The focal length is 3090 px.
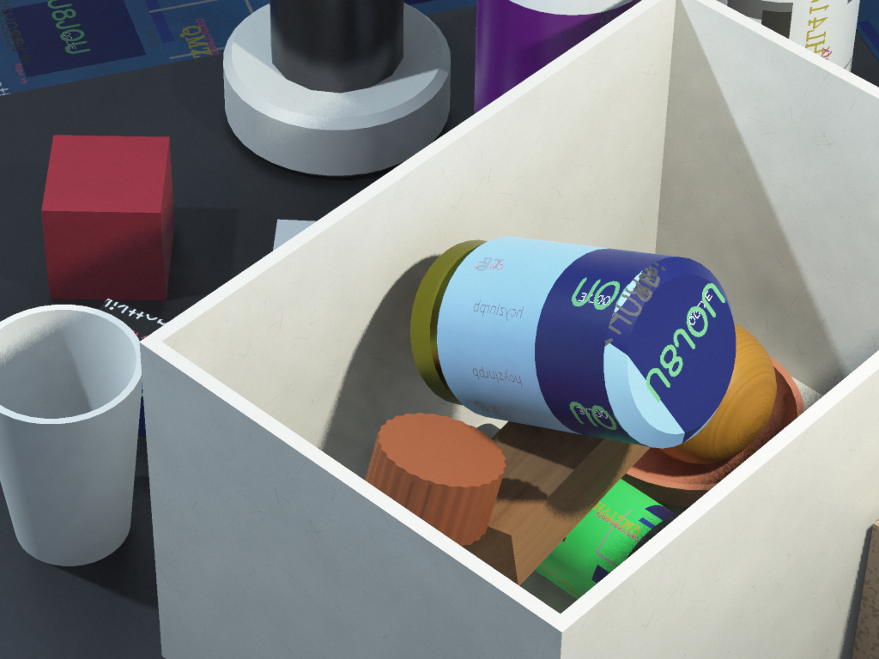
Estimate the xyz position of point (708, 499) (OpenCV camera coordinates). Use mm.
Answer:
(91, 58, 1051)

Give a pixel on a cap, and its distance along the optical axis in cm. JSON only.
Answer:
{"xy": [439, 472], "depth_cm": 112.6}

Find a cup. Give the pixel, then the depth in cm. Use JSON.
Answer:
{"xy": [74, 456], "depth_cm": 120.1}

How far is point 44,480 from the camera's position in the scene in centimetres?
121.2

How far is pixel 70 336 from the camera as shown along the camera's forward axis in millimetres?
1239

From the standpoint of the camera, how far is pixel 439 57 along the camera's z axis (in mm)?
1444

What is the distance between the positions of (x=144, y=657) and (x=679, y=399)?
246 millimetres

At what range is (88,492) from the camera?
122.1cm

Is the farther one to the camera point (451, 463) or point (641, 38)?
point (641, 38)

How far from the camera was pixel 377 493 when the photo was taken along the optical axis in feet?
3.447

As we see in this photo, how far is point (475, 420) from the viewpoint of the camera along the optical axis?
130.9 cm

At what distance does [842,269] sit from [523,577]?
211 millimetres

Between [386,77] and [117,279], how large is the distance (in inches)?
6.54

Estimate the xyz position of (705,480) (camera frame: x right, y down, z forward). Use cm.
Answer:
(11.0, 6.3, 128.4)

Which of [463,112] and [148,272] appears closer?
[148,272]

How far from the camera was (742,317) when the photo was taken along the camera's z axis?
1.339 meters

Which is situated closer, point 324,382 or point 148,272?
point 324,382

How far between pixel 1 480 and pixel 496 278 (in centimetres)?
22.6

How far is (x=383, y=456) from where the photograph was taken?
1.130 meters
